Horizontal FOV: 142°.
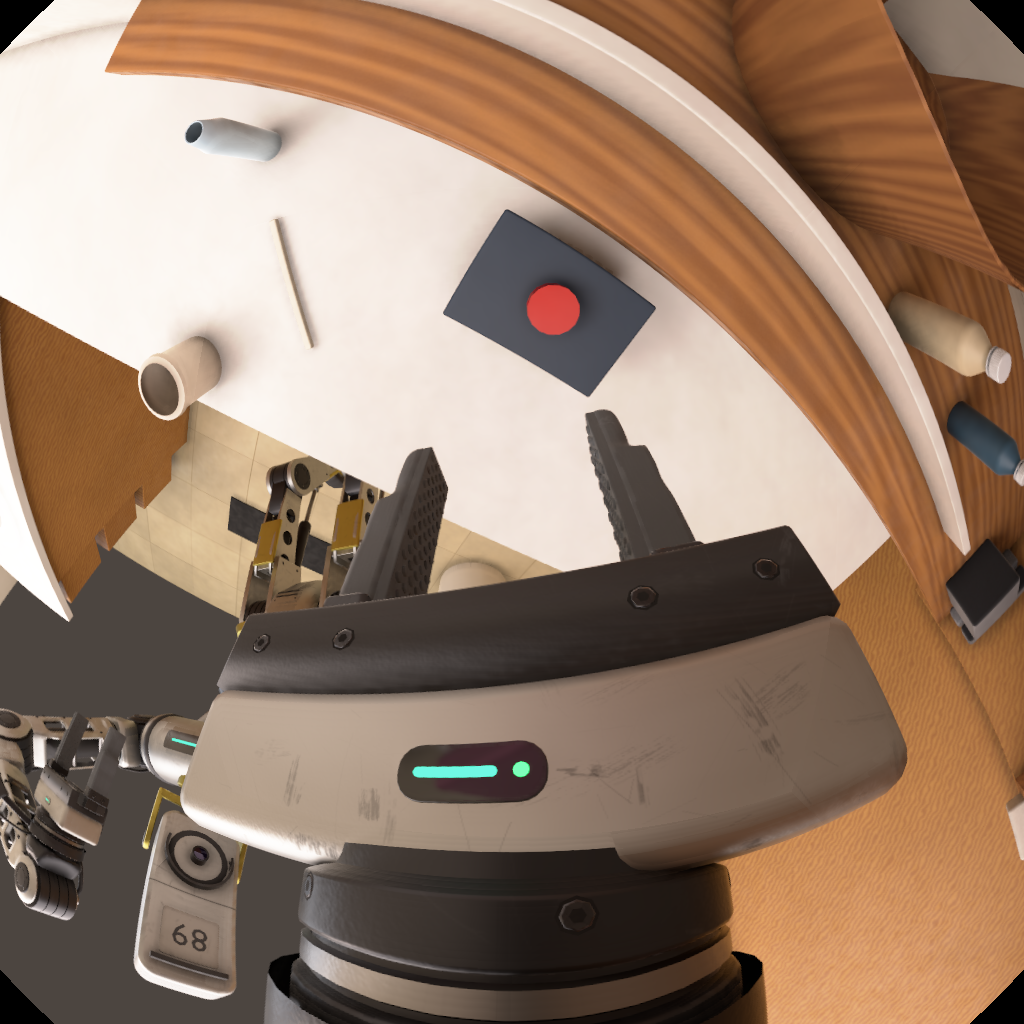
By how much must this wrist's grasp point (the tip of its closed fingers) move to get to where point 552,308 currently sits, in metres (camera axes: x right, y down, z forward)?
(0.027, -0.116, 0.105)

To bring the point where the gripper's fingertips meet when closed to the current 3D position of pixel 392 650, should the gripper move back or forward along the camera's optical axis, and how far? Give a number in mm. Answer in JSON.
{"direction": "back", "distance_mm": 89}

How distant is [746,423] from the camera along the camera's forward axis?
16.22 inches

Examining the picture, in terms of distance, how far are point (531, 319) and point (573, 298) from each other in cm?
3.2

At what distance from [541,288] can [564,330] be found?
0.03 metres

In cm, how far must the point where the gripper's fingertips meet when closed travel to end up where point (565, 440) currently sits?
29.0

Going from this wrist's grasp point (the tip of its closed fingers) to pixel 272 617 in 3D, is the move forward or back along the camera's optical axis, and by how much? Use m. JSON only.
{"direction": "back", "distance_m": 0.077}

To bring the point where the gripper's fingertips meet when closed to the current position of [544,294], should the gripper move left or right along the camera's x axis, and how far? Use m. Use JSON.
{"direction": "right", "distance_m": 0.021}

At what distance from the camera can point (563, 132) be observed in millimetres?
186

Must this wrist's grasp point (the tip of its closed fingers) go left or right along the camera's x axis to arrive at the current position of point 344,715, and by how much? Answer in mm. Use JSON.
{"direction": "left", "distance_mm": 25}

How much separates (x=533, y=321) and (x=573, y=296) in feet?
0.11

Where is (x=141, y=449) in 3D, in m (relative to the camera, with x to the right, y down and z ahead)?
(-1.326, -0.224, 1.050)

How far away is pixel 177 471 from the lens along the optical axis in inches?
58.53

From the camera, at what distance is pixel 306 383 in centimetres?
38.4

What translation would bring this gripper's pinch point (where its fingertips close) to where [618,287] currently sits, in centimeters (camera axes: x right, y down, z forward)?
(7.5, -13.8, 10.7)

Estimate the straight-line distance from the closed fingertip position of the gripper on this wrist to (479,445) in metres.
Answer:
0.29

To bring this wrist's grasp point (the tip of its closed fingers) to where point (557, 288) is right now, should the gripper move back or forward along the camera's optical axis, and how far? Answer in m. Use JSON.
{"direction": "forward", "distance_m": 0.097}

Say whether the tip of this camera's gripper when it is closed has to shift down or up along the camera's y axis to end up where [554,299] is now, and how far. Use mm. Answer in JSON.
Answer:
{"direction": "up", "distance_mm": 121}

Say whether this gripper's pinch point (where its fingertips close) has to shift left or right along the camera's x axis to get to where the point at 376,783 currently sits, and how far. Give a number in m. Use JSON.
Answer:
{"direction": "left", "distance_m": 0.018}

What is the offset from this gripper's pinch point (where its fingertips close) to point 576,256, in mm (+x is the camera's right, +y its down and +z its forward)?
(44, -154, 95)
